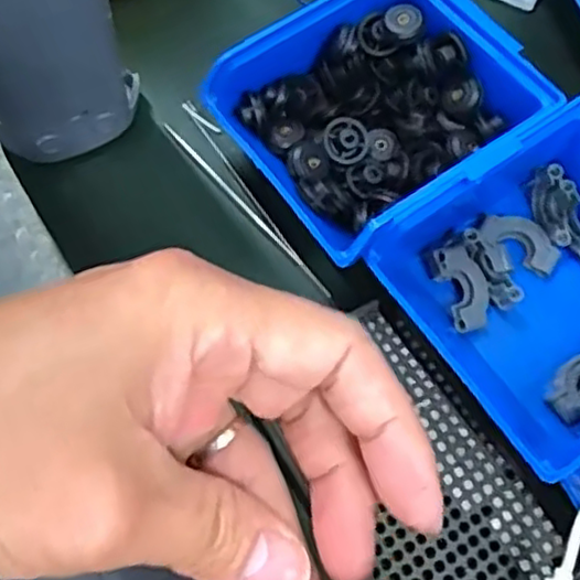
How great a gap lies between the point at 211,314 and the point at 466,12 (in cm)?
25.3

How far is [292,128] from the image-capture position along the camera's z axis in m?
0.374

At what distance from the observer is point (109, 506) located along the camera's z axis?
165mm

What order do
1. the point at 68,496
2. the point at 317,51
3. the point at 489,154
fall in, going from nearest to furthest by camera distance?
the point at 68,496 → the point at 489,154 → the point at 317,51

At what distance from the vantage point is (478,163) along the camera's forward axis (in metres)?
0.321

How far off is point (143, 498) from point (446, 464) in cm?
18.9

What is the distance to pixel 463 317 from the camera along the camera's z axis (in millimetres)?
352

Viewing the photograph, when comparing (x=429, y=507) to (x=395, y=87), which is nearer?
(x=429, y=507)

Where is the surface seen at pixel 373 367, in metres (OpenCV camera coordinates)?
(0.021, 0.019, 0.192)

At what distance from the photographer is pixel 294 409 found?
0.214 m

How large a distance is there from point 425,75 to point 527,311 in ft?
0.426

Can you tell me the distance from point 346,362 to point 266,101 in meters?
0.211

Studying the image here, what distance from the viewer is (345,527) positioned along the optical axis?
0.205m

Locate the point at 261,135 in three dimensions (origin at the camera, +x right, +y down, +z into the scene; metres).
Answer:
(-0.015, -0.082, 0.370)

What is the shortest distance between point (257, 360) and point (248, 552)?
0.051 m

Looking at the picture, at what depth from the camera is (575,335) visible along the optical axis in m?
0.364

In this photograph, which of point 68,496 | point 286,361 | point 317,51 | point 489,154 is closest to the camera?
point 68,496

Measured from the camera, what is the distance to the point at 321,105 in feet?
1.253

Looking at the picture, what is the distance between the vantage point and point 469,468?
13.02 inches

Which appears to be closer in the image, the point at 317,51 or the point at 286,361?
the point at 286,361

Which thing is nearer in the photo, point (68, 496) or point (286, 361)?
point (68, 496)

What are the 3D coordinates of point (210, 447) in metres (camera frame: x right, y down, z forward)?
(-0.023, 0.043, 0.213)

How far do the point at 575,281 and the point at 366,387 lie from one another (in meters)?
0.218
